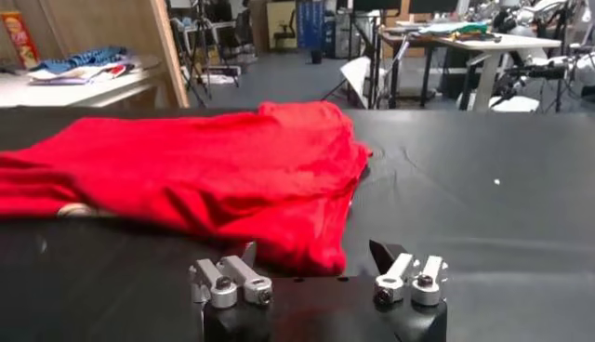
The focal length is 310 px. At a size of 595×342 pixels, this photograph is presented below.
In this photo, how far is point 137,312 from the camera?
0.207m

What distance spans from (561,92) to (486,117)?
9.518ft

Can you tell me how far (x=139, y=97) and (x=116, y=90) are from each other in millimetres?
226

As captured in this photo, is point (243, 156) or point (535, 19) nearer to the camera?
point (243, 156)

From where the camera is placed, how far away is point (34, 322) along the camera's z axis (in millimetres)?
205

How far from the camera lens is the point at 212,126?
49.5cm

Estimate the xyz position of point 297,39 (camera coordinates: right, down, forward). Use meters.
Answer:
(-0.037, -2.970, 6.644)

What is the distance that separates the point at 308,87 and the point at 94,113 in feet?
11.632

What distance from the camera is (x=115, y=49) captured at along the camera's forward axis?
1.082m

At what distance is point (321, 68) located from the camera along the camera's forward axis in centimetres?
502.3

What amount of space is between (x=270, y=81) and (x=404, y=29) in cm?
243.4

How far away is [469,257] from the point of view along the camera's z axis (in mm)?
240

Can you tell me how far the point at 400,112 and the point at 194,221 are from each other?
0.413 meters

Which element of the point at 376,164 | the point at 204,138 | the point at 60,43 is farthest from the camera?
the point at 60,43

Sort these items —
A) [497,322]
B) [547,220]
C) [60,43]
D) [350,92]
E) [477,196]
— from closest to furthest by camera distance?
[497,322] → [547,220] → [477,196] → [60,43] → [350,92]

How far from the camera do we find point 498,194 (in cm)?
31.2

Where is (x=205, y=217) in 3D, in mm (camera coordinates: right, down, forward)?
(-82, 36, 266)

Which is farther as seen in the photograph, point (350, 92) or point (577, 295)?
point (350, 92)

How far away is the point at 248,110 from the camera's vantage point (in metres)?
0.603

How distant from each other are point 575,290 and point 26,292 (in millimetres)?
395

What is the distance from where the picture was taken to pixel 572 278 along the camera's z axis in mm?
218

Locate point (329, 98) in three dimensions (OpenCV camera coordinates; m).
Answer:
(0.346, -0.900, 3.539)

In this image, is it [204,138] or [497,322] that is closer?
[497,322]
